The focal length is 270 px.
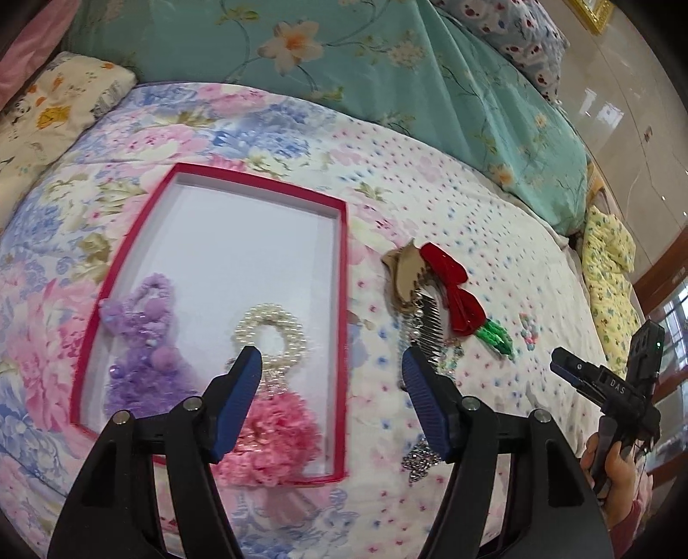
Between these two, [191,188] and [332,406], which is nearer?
[332,406]

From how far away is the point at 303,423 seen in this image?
16.9 centimetres

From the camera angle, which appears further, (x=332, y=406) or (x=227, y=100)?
(x=227, y=100)

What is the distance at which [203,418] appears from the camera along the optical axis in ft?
0.222

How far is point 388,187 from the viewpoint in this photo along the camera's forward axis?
41.7 centimetres

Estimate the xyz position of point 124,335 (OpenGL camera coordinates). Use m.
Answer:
(-0.151, -0.039, -0.148)

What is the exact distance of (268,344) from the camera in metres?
0.217

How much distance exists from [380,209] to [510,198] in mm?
479

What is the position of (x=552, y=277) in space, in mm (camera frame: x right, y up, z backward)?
(517, 8, -458)

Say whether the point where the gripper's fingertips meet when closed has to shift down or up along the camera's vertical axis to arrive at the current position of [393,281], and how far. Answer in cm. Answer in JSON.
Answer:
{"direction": "up", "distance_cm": 3.5}

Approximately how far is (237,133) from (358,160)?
202 millimetres

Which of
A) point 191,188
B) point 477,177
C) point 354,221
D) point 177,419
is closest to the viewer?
point 177,419

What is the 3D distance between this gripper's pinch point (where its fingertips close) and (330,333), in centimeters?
11.3

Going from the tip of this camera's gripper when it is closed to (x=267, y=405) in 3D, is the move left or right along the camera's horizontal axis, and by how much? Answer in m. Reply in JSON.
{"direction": "left", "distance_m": 0.043}

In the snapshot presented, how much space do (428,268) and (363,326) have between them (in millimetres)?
125

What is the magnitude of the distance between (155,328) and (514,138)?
783 millimetres

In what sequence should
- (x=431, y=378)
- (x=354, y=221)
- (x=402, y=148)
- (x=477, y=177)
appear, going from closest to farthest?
1. (x=431, y=378)
2. (x=354, y=221)
3. (x=402, y=148)
4. (x=477, y=177)

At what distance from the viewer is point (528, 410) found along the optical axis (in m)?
0.247

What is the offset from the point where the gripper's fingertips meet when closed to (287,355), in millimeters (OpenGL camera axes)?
(-36, -27, -85)

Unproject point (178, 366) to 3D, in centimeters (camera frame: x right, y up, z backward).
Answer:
(-10.7, -6.0, -15.9)

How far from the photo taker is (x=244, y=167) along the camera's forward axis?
0.310 meters

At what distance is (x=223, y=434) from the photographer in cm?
6.7

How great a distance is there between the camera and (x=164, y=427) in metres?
0.063

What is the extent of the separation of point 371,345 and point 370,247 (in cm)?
12.3

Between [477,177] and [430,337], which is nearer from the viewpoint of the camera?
[430,337]

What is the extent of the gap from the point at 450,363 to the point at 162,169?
1.403 ft

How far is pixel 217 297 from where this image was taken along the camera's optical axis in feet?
0.724
